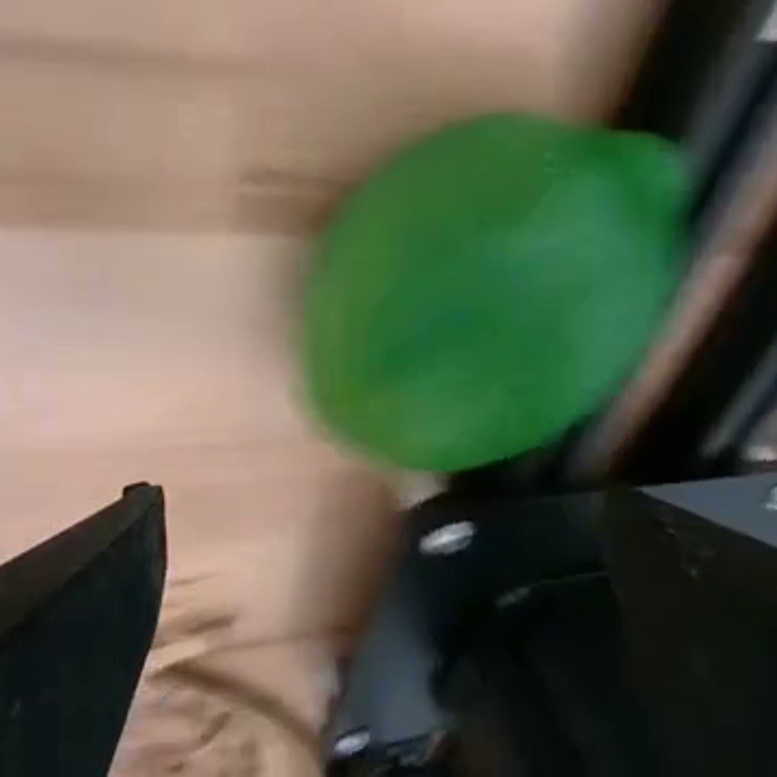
the green fruit near (497,292) - width (centimeters):
5.8
measured depth of the green fruit near (497,292) (centimeters):
10.3
